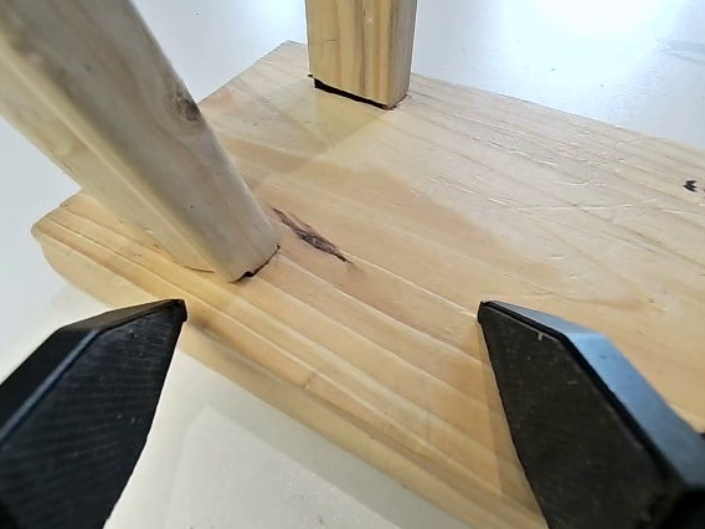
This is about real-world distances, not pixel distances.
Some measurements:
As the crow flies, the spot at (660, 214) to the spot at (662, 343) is fifty-one millimetres.
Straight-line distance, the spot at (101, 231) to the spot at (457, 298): one hundred sixteen millimetres.
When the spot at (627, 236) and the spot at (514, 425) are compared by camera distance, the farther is the spot at (627, 236).
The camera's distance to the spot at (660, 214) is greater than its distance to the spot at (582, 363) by sixty-four millimetres.
